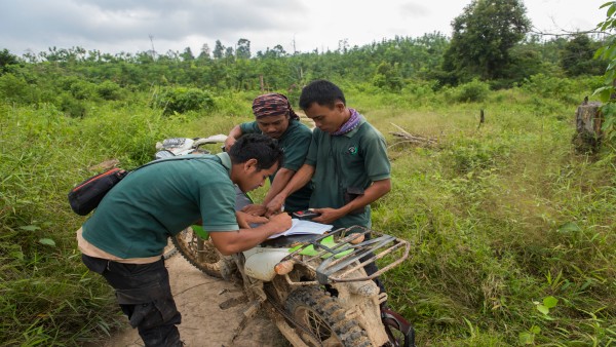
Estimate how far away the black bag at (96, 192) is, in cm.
195.2
